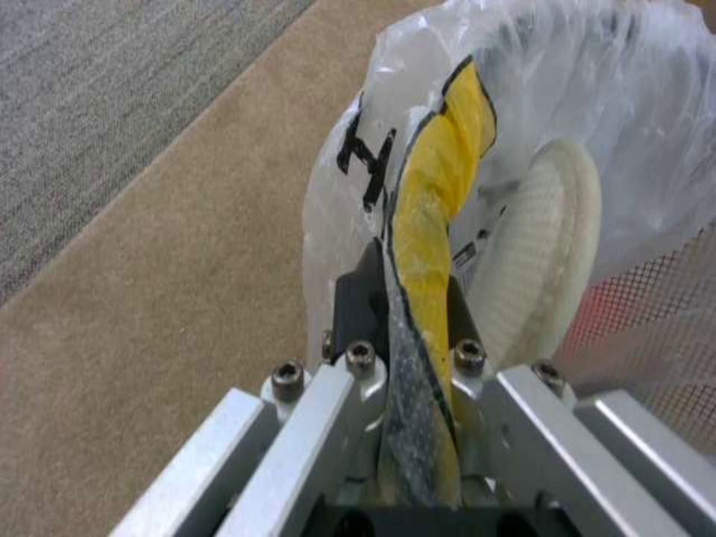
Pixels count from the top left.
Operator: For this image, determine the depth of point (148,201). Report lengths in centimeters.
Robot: 44 cm
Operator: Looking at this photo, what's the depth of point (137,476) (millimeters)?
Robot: 324 mm
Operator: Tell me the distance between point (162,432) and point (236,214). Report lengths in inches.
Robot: 8 in
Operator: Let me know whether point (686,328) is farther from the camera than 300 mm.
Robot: Nope
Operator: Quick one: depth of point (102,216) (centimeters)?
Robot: 42 cm
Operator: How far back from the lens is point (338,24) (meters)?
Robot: 0.64 m
